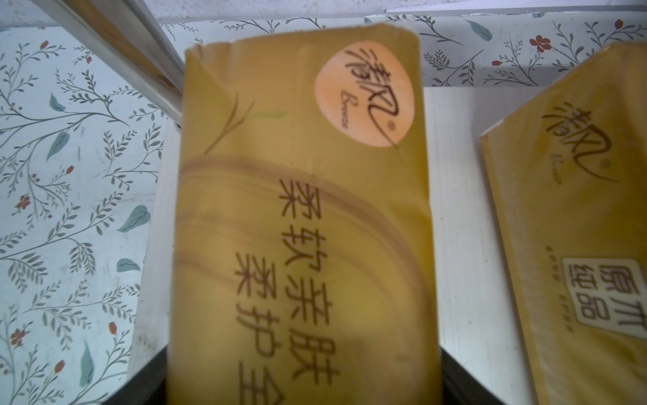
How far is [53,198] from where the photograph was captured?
0.710ft

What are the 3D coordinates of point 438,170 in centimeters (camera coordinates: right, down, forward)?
(7.7, -1.6, 13.4)

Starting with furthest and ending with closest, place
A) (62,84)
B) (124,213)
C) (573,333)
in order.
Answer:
(62,84)
(124,213)
(573,333)

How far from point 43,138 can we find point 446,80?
1.331 feet

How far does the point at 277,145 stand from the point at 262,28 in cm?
24.2

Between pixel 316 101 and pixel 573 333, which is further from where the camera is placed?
pixel 573 333

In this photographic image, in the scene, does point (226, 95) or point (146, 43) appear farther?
point (146, 43)

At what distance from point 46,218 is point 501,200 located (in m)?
0.36

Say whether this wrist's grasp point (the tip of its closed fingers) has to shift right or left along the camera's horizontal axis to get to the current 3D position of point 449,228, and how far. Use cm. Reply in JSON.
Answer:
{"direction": "right", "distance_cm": 8.0}

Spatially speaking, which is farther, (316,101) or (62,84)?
(62,84)

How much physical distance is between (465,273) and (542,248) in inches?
1.35

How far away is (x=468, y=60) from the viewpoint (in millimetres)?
219

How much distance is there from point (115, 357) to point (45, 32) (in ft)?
1.11

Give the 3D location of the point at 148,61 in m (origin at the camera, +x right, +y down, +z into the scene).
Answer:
(-0.074, -0.061, 0.105)

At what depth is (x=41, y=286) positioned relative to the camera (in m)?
0.20

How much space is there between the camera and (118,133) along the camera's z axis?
0.23 meters

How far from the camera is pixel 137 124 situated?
227 mm

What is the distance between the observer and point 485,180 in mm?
131

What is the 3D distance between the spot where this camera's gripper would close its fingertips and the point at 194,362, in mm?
52

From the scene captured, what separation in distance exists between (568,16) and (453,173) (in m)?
0.25

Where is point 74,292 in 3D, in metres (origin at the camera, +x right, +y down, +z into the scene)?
(-0.204, 0.076, 0.198)

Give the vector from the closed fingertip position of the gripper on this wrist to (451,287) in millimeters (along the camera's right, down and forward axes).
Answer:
(77, -7, 26)

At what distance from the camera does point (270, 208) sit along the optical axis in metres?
0.06

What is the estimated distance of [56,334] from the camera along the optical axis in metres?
0.19

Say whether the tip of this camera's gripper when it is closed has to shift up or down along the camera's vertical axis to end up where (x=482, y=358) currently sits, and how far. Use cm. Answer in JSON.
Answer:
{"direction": "down", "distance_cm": 2.4}

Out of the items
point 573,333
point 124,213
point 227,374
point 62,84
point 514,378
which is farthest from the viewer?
point 62,84

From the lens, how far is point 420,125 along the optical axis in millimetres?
65
